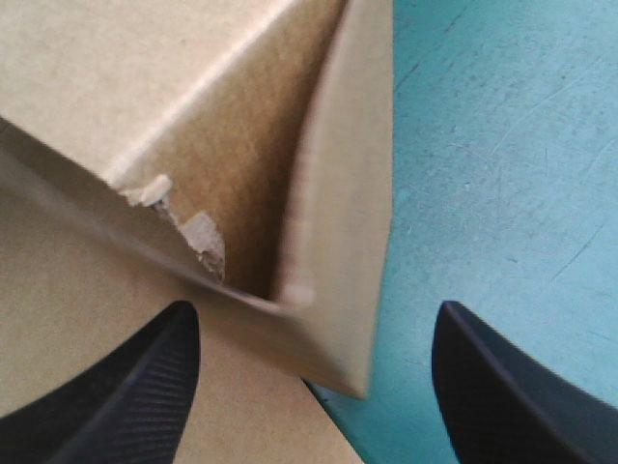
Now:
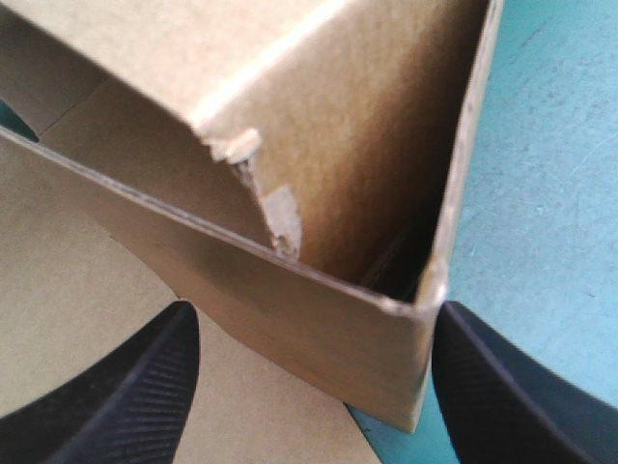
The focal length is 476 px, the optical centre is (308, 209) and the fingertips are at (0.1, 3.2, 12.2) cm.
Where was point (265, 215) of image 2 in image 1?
[186, 238]
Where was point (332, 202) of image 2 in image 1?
[251, 214]
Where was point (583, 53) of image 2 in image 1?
[501, 36]
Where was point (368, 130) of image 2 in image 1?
[275, 150]
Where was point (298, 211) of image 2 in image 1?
[218, 228]
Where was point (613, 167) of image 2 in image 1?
[530, 142]
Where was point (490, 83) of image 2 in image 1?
[418, 69]
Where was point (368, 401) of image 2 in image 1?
[314, 376]
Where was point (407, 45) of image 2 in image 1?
[299, 76]
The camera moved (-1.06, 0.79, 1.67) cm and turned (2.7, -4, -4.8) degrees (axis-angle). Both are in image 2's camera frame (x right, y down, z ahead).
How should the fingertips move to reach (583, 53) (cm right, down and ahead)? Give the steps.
Match in image 1: (501, 36)
Lens distortion: small
With the camera's turn undone = (501, 36) rotated by (-2.7, 4, 4.8) degrees = (551, 74)
Shift in x = 551 − 583 = -32 px
Pixels from centre = 551 − 308 = 243 px
Depth = (focal length × move right − pixels from centre × move ahead) ÷ shift = (476 × (-1.06) − 243 × 1.67) ÷ (-32) = (-504.56 − 405.81) ÷ (-32) = -910.37 ÷ (-32) = 28.4 cm
Right of the camera ≈ 16.2 cm
Down from the camera ≈ -9.2 cm
From the fingertips = (right, down, depth) − fingertips = (16.2, -9.2, 28.4) − (0.1, 3.2, 12.2) = (16.1, -12.4, 16.2) cm
Would the fingertips close on that exact spot? no
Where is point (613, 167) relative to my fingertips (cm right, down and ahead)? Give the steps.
Match in image 1: (530, 142)
Lens distortion: small
With the camera's turn undone = (530, 142) rotated by (-2.7, 4, 4.8) degrees = (575, 183)
Shift in x = 575 − 613 = -38 px
Pixels from centre = 575 − 308 = 267 px
Depth = (focal length × move right − pixels from centre × move ahead) ÷ shift = (476 × (-1.06) − 267 × 1.67) ÷ (-38) = (-504.56 − 445.89) ÷ (-38) = -950.45 ÷ (-38) = 25.0 cm
Right of the camera = (x − centre x) × depth ÷ focal length = (613 − 308) × 25.0 ÷ 476 = 16.0 cm
Down from the camera = (y − centre y) × depth ÷ focal length = (167 − 209) × 25.0 ÷ 476 = -2.2 cm
From the fingertips = (right, down, depth) − fingertips = (16.0, -2.2, 25.0) − (0.1, 3.2, 12.2) = (15.9, -5.4, 12.8) cm
Would the fingertips close on that exact spot? no
